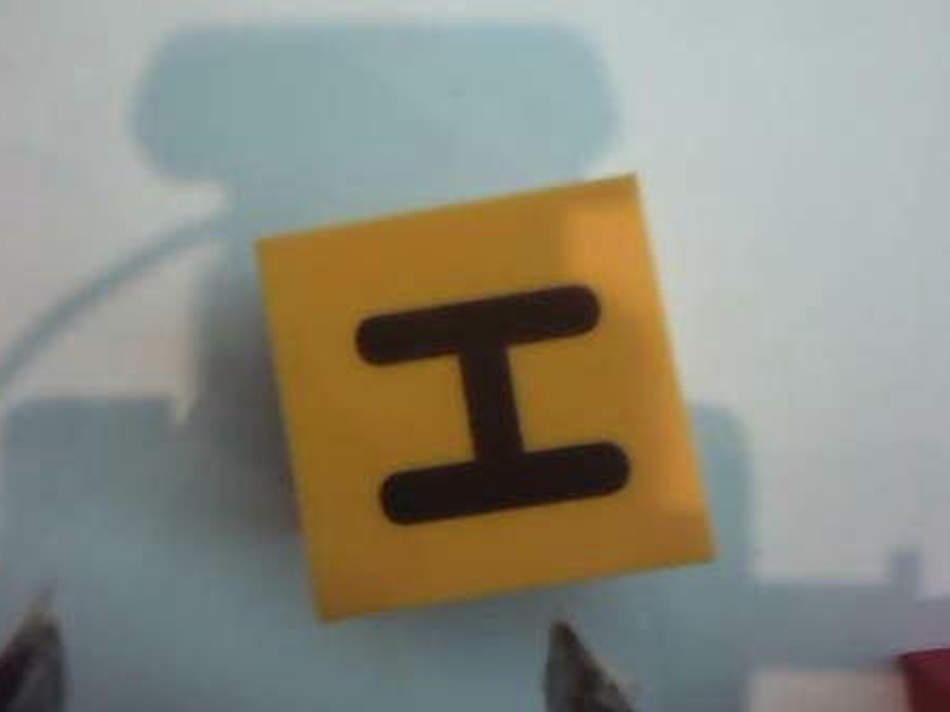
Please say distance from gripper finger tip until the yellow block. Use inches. 1.6
